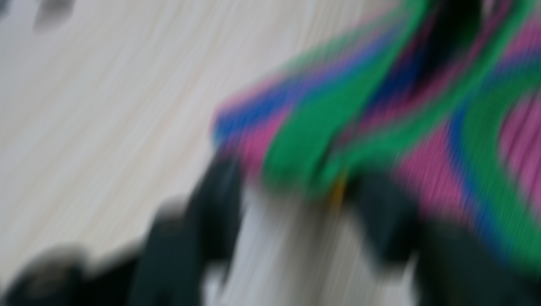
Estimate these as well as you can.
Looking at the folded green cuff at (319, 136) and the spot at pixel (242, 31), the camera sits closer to the folded green cuff at (319, 136).
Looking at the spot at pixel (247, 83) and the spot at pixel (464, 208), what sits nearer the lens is the spot at pixel (464, 208).
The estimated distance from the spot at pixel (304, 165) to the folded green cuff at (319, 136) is 1 centimetre.
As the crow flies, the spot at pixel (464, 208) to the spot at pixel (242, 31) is 19 centimetres.
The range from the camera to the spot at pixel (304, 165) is 9 centimetres.
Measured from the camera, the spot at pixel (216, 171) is 9 centimetres away.
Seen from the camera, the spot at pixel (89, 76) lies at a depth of 23 centimetres.
